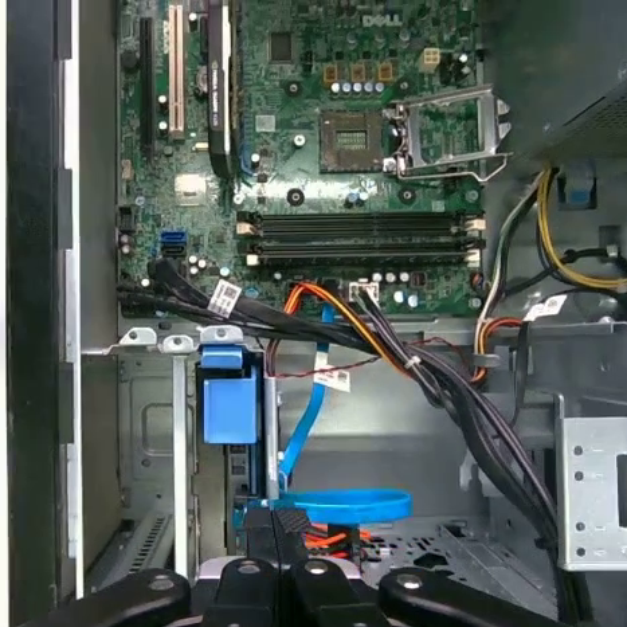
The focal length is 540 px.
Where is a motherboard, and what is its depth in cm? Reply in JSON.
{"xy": [300, 134], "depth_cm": 35.8}
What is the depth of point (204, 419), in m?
0.215
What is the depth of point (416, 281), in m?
0.348
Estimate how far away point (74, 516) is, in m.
0.206
